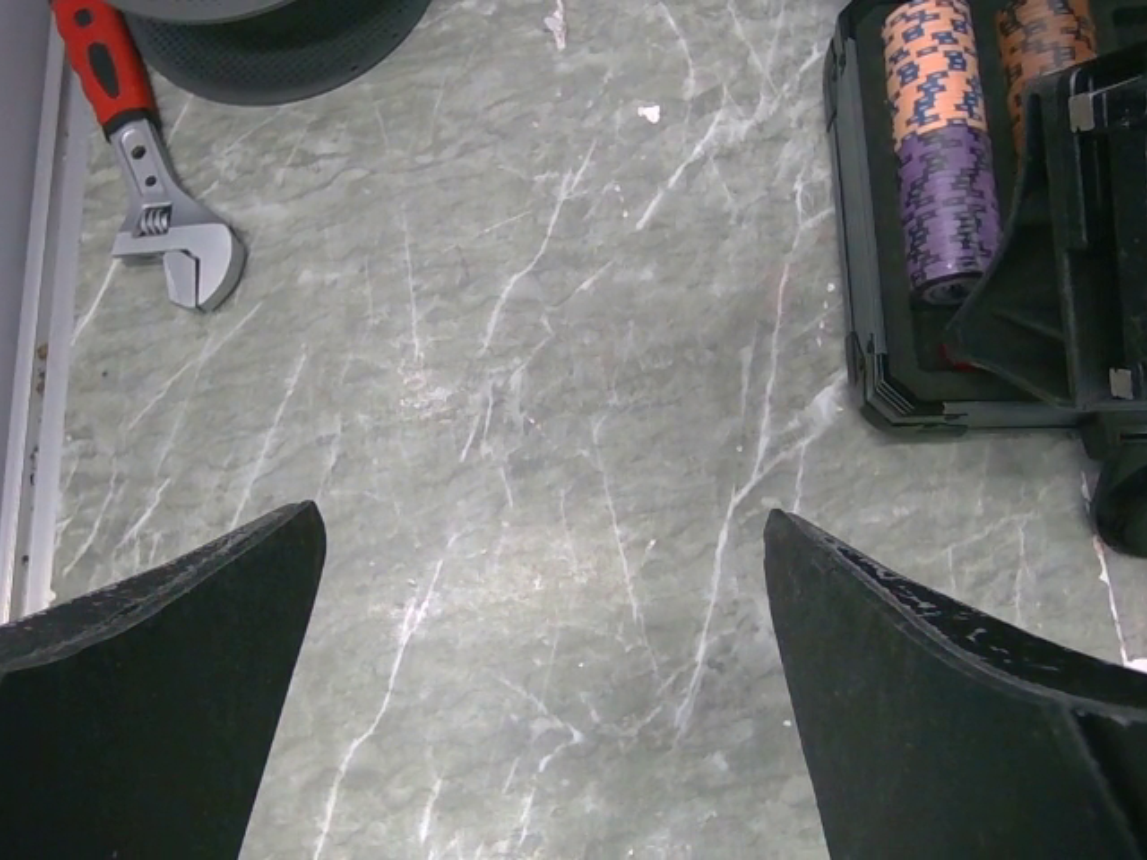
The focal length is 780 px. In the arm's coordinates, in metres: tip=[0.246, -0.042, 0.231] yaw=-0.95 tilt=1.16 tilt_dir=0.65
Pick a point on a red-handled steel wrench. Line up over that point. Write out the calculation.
Red-handled steel wrench: pixel (174, 233)
Spot straight below the gripper: (587, 600)
Offset right in the picture ≈ -0.220 m
Offset up in the picture ≈ 0.188 m
Picture right, in the arm's axes = (cos(yaw), sin(yaw)) = (cos(-0.95), sin(-0.95)) = (0.582, -0.813)
Picture up, in the arm's axes = (-sin(yaw), cos(yaw)) = (0.813, 0.582)
Move = offset right × picture right + offset up × picture up = -0.220 × (0.582, -0.813) + 0.188 × (0.813, 0.582) = (0.025, 0.288) m
Goal = tip + move = (0.246, -0.042) + (0.025, 0.288) = (0.271, 0.246) m
Length of the move = √(0.025² + 0.288²) = 0.289 m
Lined up already (within 0.02 m)? 0.289 ≥ 0.02, so no
